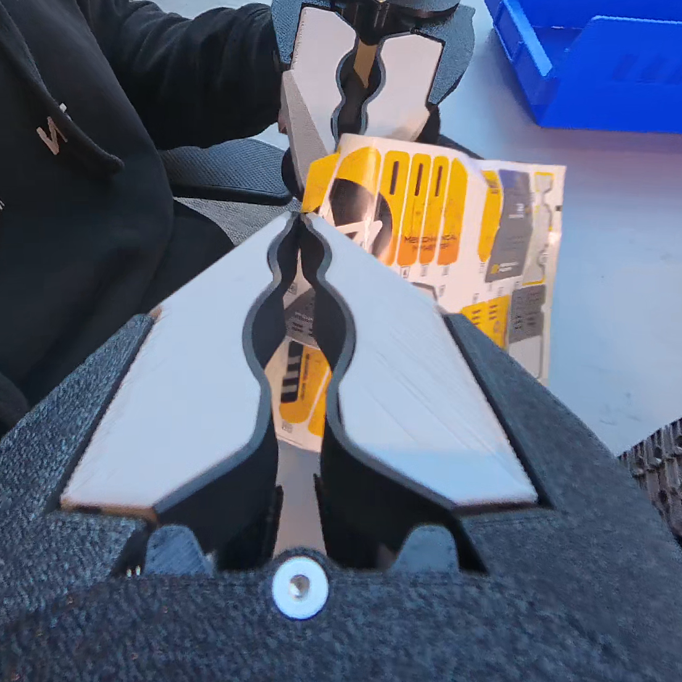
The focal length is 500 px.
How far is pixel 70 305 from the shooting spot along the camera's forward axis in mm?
215

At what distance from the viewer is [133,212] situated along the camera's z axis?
25.0 centimetres

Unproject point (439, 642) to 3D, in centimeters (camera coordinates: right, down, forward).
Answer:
(0.9, 2.8, 5.4)

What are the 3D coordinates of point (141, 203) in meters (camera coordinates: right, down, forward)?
(-0.110, -0.077, 0.254)

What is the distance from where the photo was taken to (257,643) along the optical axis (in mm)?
52

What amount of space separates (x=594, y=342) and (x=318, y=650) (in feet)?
1.025

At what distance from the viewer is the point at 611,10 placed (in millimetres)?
511

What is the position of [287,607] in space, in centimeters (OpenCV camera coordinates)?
(-0.6, 2.6, 5.6)

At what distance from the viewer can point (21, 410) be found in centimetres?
18.0

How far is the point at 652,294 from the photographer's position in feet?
1.132

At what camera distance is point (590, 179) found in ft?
1.308

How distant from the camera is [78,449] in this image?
71mm

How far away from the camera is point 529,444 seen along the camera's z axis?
0.250 ft
